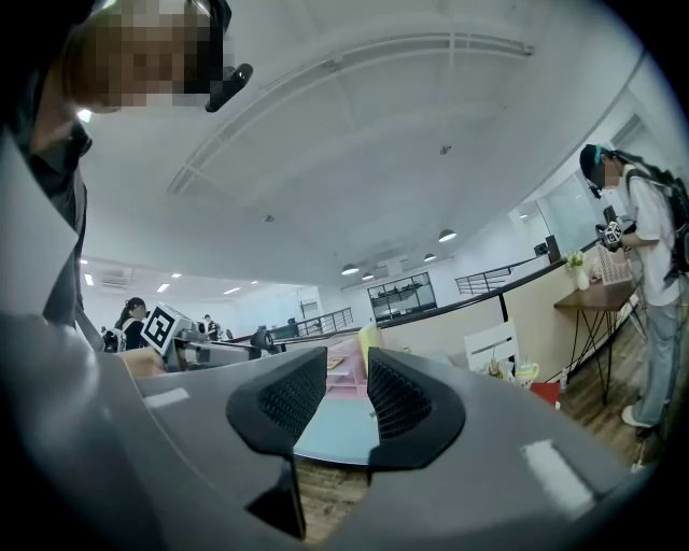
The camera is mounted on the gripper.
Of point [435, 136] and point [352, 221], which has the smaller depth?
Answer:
Point [435, 136]
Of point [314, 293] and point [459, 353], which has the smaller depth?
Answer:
Point [459, 353]
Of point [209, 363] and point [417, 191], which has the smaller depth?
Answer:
Point [209, 363]
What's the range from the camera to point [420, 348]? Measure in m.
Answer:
1.03 m
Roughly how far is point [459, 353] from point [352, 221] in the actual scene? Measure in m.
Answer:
3.81 m
